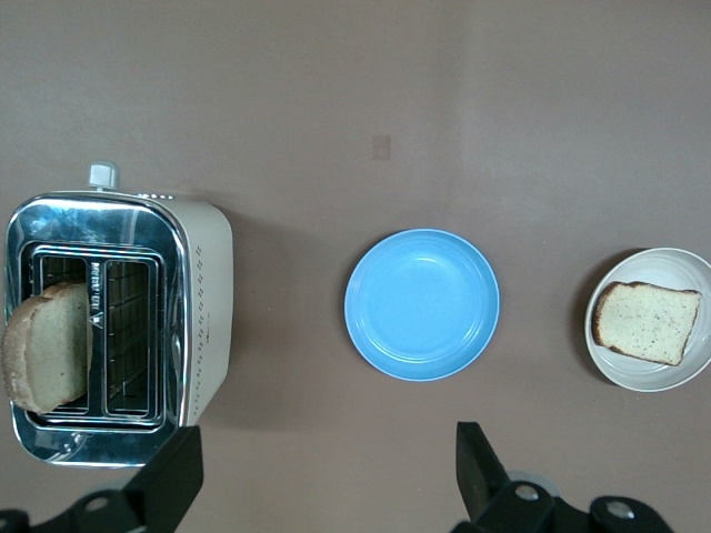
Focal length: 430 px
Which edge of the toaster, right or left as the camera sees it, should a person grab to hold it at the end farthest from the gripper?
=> Left.
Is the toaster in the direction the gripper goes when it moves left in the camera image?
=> Yes.
